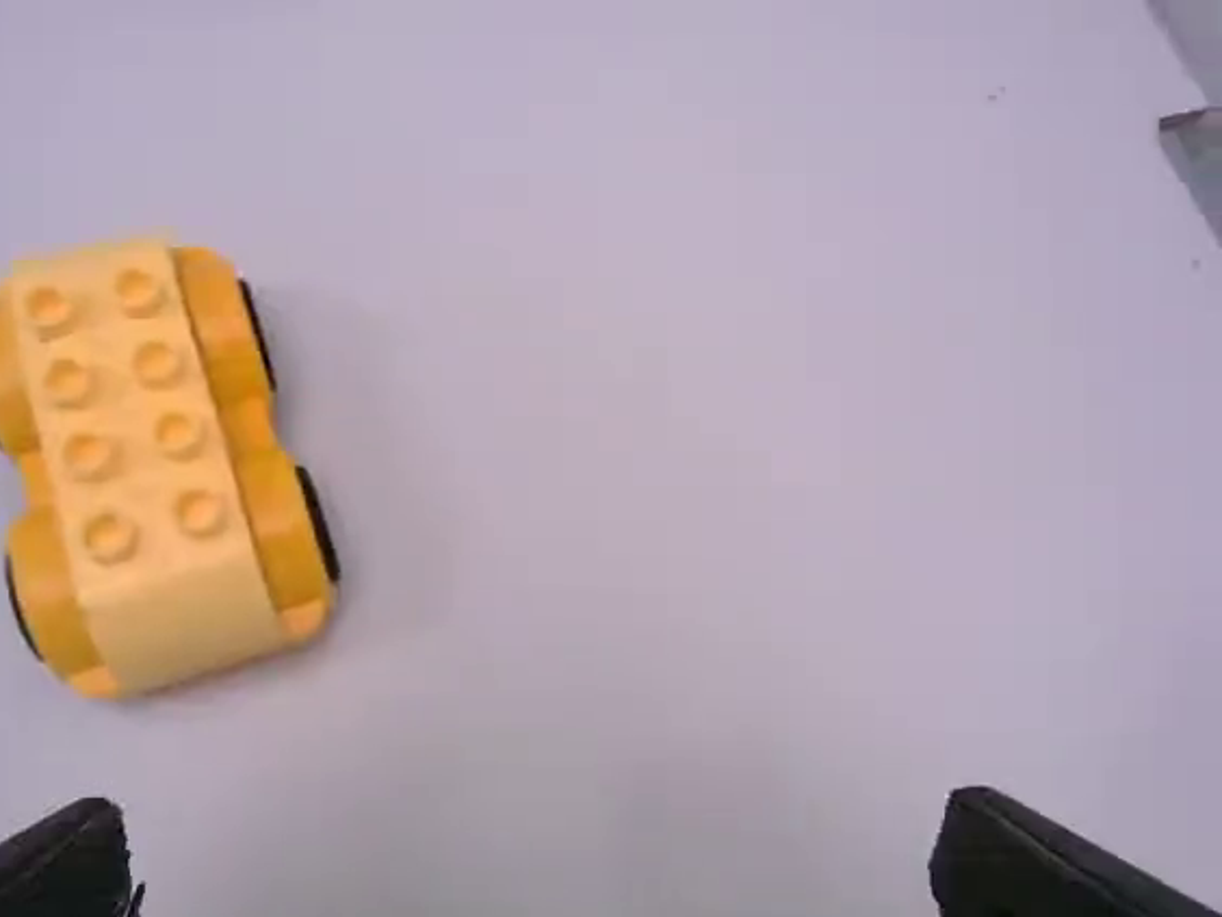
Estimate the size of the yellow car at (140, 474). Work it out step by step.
Real size ≈ 8.9 cm
Opposite edges: (68, 251), (203, 670)
Apparent size = √((203 − 68)² + (670 − 251)²) = 440 px
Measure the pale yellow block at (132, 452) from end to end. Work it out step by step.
Real size ≈ 8.8 cm
Opposite edges: (71, 254), (200, 671)
Apparent size = √((200 − 71)² + (671 − 254)²) = 436 px
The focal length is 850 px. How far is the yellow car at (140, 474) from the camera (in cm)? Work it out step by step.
Distance = focal length × real size ÷ apparent size = 850 × 8.9 ÷ 440 = 17.2 cm
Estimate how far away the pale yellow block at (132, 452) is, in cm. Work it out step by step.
Distance = focal length × real size ÷ apparent size = 850 × 8.8 ÷ 436 = 17.2 cm
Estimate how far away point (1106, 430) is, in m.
0.249
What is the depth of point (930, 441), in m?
0.237
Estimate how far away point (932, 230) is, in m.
0.260
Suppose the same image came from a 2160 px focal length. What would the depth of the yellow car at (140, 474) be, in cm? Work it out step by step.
Distance = focal length × real size ÷ apparent size = 2160 × 8.9 ÷ 440 = 43.7 cm
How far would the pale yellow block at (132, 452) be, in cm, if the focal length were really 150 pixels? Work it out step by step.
Distance = focal length × real size ÷ apparent size = 150 × 8.8 ÷ 436 = 3.0 cm
